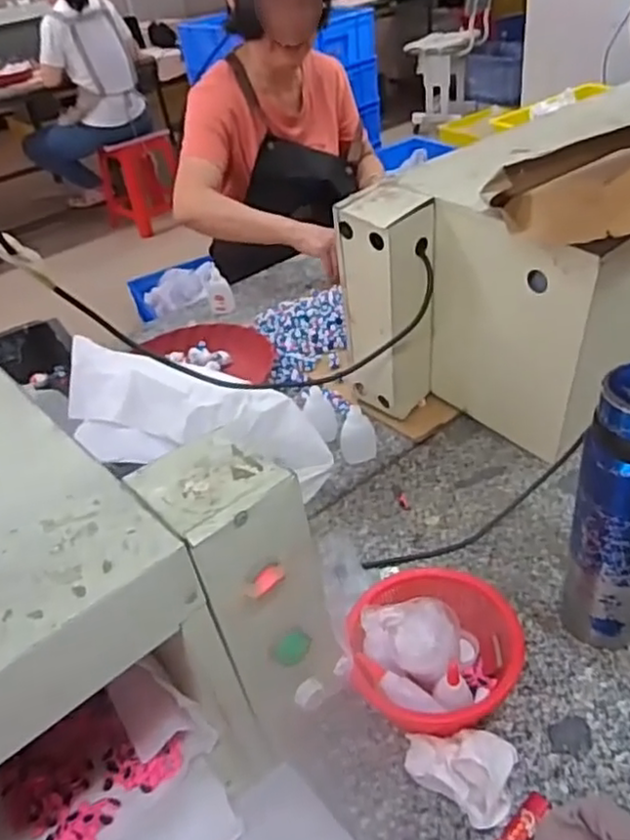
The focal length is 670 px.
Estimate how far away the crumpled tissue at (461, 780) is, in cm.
53.0
